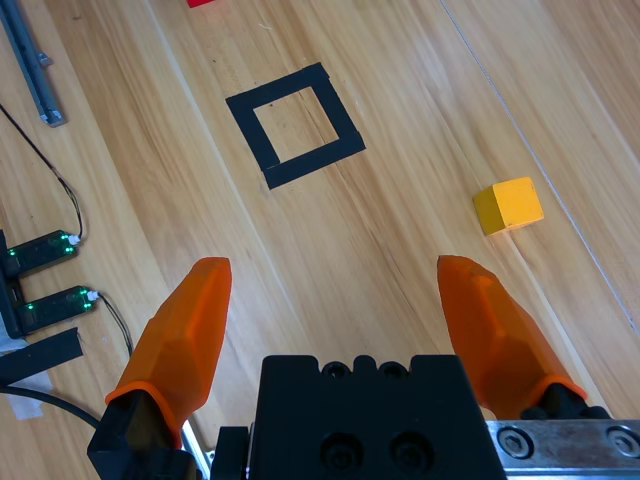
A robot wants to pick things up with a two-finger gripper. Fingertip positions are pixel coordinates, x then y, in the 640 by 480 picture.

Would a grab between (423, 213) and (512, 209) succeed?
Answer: No

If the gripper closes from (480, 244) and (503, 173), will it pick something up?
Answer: Yes

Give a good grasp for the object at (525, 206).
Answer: [[489, 246], [500, 174]]

